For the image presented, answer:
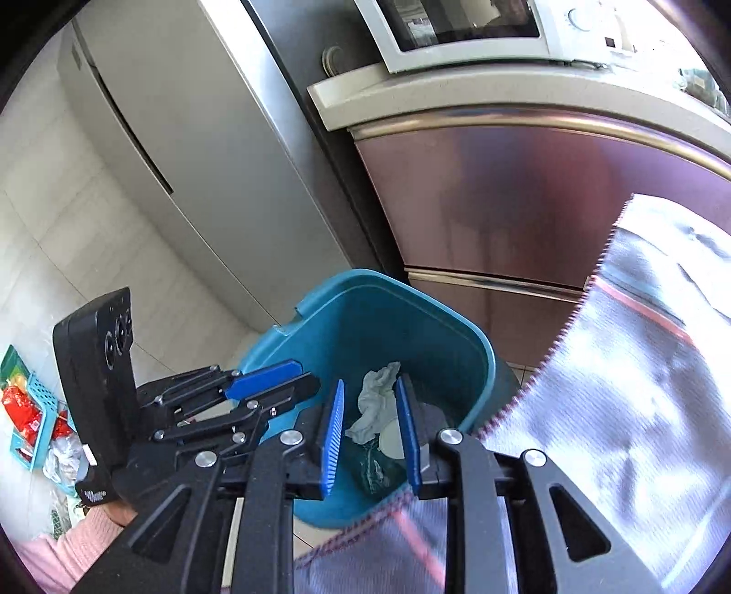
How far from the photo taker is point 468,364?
22.3cm

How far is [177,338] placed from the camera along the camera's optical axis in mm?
1078

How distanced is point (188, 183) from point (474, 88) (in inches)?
24.53

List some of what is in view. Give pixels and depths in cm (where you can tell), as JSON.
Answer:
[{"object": "microwave", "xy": [462, 32]}, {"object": "grey striped cloth", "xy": [630, 411]}, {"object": "green wrapper", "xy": [376, 465]}, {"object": "teal bin", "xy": [411, 315], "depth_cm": 25.8}, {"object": "crumpled white tissue", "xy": [376, 402]}, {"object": "steel fridge", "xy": [192, 151], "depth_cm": 41.5}]

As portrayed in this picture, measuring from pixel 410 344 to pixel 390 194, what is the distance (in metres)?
0.303

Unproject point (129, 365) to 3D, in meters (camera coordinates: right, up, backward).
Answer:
(-0.131, -0.026, -0.112)

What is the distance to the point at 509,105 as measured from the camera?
24.1 cm

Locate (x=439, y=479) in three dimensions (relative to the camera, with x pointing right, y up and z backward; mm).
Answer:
(20, -45, -67)

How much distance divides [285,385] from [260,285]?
730 mm

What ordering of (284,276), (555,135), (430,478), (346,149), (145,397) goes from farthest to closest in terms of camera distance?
(284,276), (346,149), (555,135), (145,397), (430,478)

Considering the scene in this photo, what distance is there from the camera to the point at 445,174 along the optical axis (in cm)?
37.9

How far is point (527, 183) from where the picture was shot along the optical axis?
1.050 feet

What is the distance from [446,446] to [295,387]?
12.2cm

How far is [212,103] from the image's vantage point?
303 mm

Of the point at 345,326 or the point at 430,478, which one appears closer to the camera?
the point at 430,478

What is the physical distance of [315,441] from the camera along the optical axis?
80 mm

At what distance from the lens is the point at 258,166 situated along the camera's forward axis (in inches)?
15.98

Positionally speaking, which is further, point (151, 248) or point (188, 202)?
point (151, 248)
